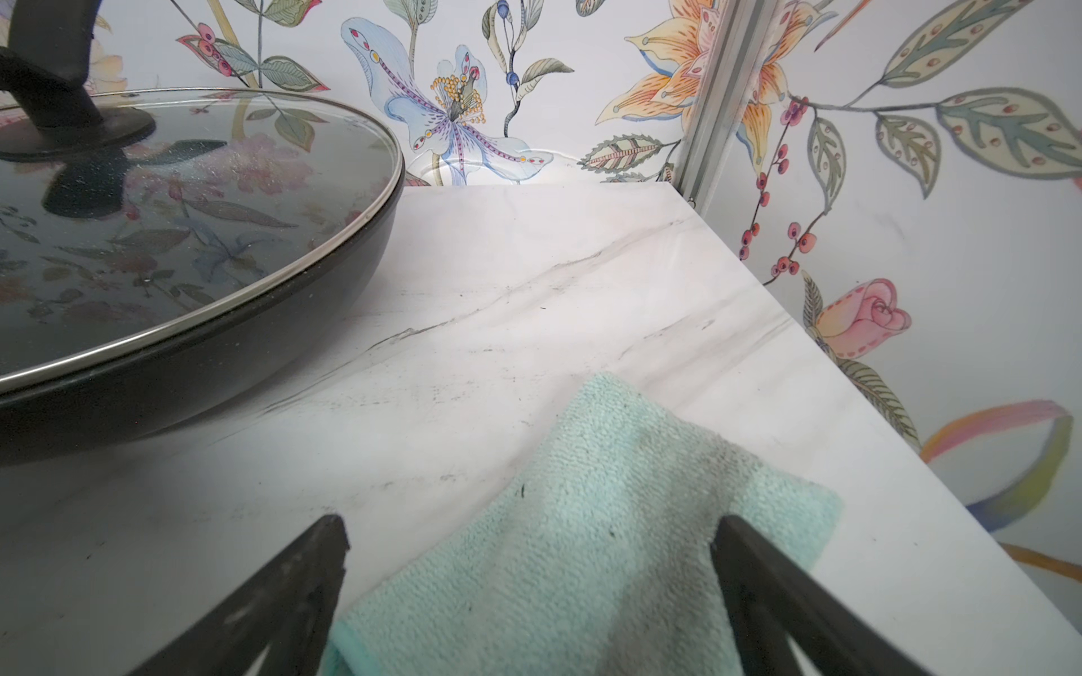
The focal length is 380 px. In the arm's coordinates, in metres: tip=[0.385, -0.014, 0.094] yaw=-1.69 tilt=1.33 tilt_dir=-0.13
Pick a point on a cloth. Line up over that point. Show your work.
Cloth: pixel (615, 497)
Where the gripper would land: (524, 595)
Gap right in the image ≈ 0.032 m
Gap up in the image ≈ 0.027 m
Image right, in the arm's axes = (cos(yaw), sin(yaw)) = (cos(-1.69), sin(-1.69)) = (-0.119, -0.993)
Image up, in the arm's axes = (-sin(yaw), cos(yaw)) = (0.993, -0.119)
Move = gap right × image right + gap up × image up = 0.032 × (-0.119, -0.993) + 0.027 × (0.993, -0.119) = (0.023, -0.035) m
New position = tip + move = (0.385, -0.014) + (0.023, -0.035) = (0.408, -0.049) m
Distance to move = √(0.023² + (-0.035)²) = 0.042 m
Lined up to begin with (within 0.02 m)? 0.042 ≥ 0.02, so no
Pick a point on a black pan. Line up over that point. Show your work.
Black pan: pixel (235, 350)
Where the gripper would land: (524, 595)
Gap right in the image ≈ -0.115 m
Gap up in the image ≈ 0.065 m
Image right, in the arm's axes = (cos(yaw), sin(yaw)) = (cos(-1.69), sin(-1.69)) = (-0.119, -0.993)
Image up, in the arm's axes = (-sin(yaw), cos(yaw)) = (0.993, -0.119)
Move = gap right × image right + gap up × image up = -0.115 × (-0.119, -0.993) + 0.065 × (0.993, -0.119) = (0.078, 0.106) m
New position = tip + move = (0.385, -0.014) + (0.078, 0.106) = (0.463, 0.092) m
Distance to move = √(0.078² + 0.106²) = 0.132 m
Lined up to begin with (within 0.02 m)? 0.132 ≥ 0.02, so no
